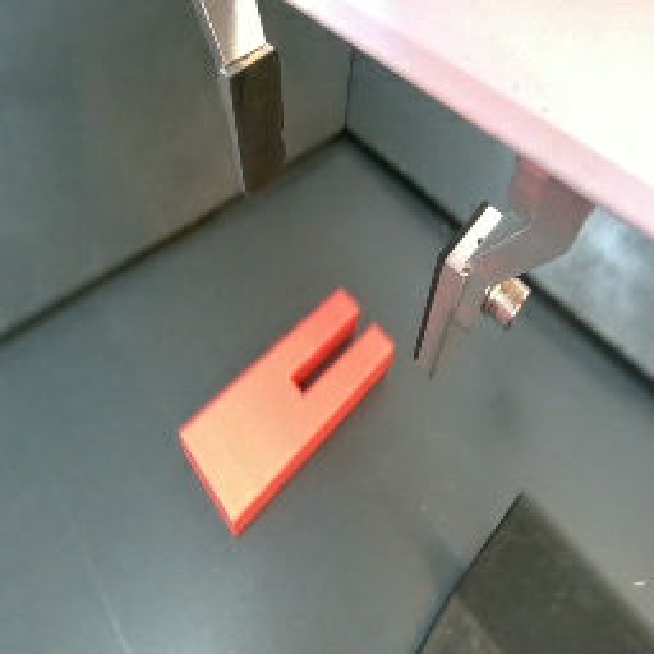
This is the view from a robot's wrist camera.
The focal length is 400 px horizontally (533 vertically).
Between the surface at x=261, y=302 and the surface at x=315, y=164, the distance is 11.0 cm.
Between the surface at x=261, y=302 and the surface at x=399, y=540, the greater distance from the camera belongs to the surface at x=261, y=302.
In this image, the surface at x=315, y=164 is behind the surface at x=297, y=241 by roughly 4.1 cm.
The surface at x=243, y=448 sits 17.0 cm from the camera.
